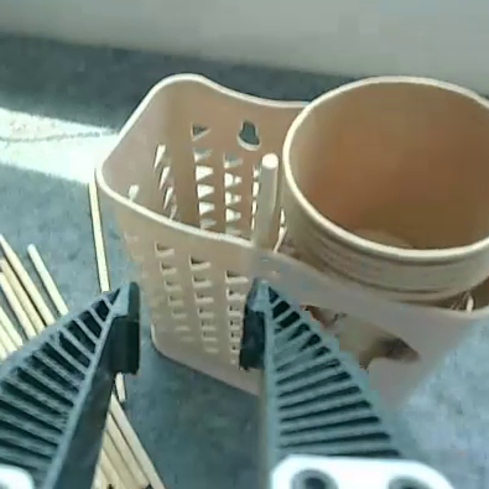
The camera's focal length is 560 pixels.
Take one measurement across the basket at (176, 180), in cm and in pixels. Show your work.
Real size ≈ 15.0 cm
Edge pixels: (119, 138), (422, 378)
Size in pixels = √((422 − 119)² + (378 − 138)²) = 387 px
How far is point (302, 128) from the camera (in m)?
0.19
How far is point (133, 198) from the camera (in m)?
0.25
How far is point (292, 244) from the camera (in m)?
0.19
